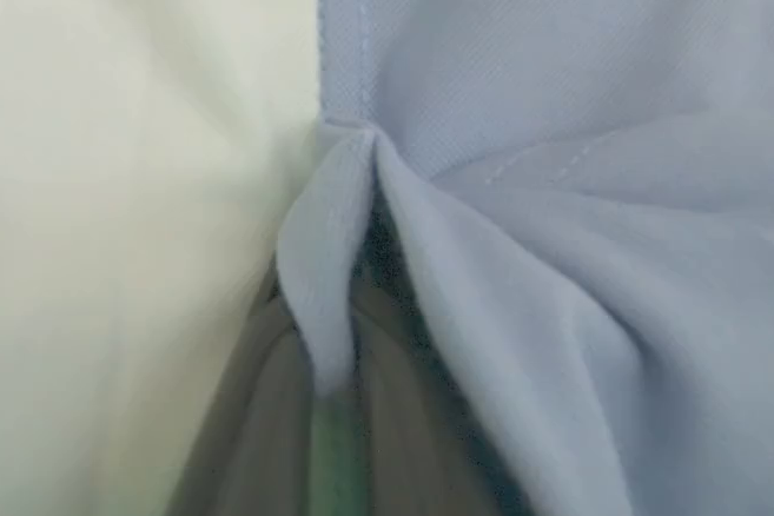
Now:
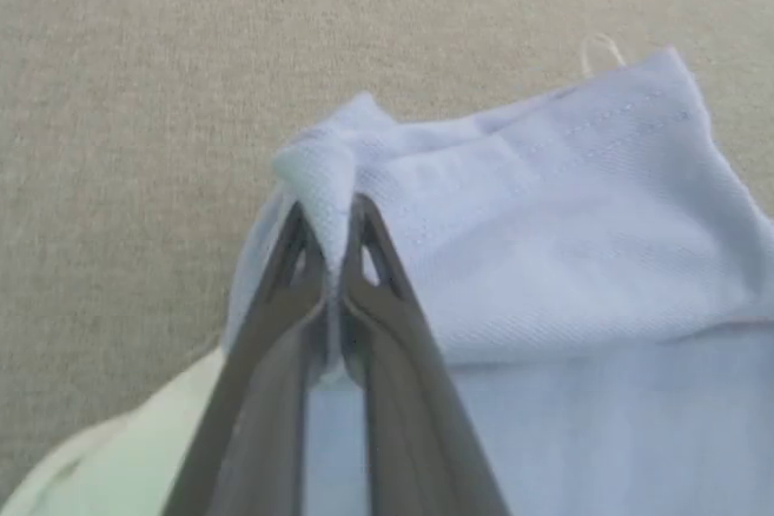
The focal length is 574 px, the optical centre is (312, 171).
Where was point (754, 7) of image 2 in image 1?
out of view
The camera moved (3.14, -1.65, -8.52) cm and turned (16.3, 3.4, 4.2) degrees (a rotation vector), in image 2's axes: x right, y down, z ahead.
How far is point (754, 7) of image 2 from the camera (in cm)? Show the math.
In image 1: out of view, so can't triangulate
Depth by eye ≈ 36.2 cm
